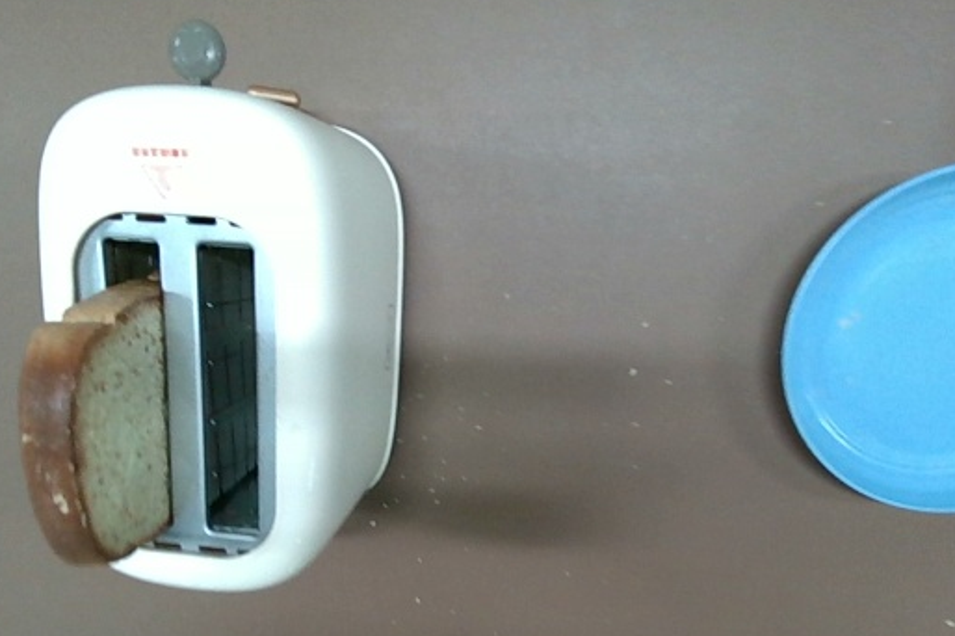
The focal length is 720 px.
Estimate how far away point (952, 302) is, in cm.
41.2
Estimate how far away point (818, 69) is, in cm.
39.5
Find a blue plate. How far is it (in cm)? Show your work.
Location: (933, 344)
Edges: (912, 179), (912, 508)
Apparent span = 508 - 179 = 329 px
Physical span ≈ 19.2 cm
Distance = focal length × physical span / apparent span = 720 × 19.2 / 329 = 42.0 cm
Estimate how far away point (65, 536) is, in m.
0.266
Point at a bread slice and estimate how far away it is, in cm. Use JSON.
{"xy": [97, 428], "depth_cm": 26.5}
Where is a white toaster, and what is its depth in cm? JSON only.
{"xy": [329, 307], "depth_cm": 30.0}
